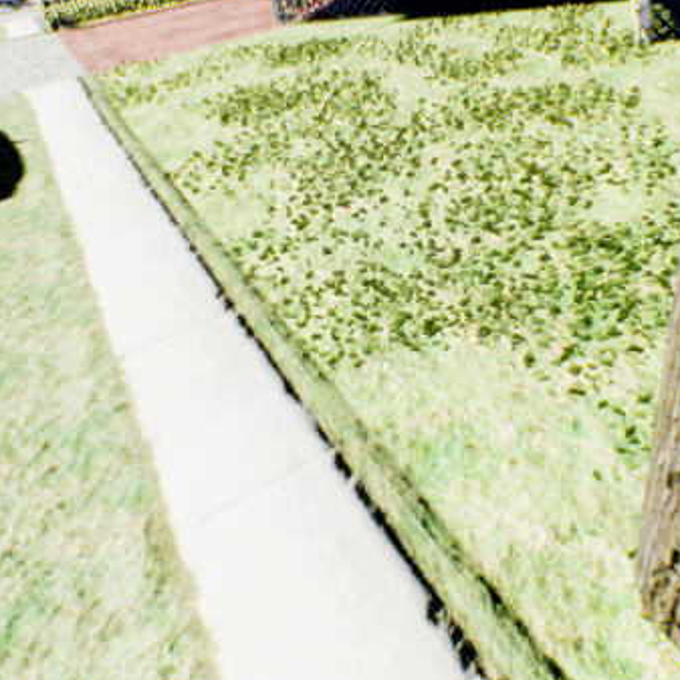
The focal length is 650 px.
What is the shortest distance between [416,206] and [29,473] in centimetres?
491

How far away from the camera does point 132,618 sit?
4.17m

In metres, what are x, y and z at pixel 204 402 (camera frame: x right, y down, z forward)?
(-1.09, 0.46, 5.55)

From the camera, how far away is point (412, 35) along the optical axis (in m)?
15.1

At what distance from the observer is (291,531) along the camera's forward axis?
4.41 m

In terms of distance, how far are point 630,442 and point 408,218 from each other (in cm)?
396

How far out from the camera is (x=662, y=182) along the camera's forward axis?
715 cm

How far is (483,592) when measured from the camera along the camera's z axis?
388cm

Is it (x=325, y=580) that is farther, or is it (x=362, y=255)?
(x=362, y=255)

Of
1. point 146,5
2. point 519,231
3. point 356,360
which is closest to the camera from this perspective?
point 356,360

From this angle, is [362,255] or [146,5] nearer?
[362,255]

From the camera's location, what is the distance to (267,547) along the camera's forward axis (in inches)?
172

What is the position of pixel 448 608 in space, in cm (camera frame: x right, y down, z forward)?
(62, 144, 382)

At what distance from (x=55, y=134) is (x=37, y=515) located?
32.6 feet

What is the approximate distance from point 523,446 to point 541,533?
2.26 ft

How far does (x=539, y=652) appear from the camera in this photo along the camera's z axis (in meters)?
3.61

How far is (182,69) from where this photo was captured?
1588cm

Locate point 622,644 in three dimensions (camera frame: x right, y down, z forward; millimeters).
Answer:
(1491, 1555, 3582)

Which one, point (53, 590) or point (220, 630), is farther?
point (53, 590)

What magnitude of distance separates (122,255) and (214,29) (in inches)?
590

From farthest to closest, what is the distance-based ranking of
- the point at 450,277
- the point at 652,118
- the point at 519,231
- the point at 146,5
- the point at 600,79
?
the point at 146,5
the point at 600,79
the point at 652,118
the point at 519,231
the point at 450,277

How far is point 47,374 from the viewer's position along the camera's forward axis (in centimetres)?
626

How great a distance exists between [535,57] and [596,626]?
11.3 metres
